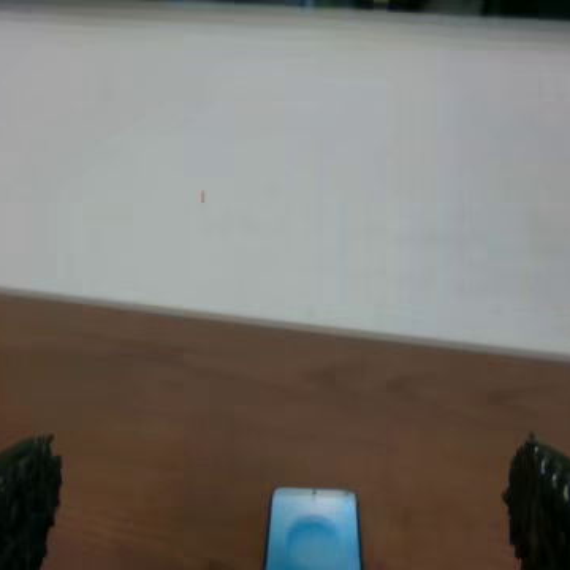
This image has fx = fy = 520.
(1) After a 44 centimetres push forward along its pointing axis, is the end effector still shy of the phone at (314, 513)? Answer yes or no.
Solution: no
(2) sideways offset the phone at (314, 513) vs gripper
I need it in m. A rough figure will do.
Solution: 0.02 metres to the right
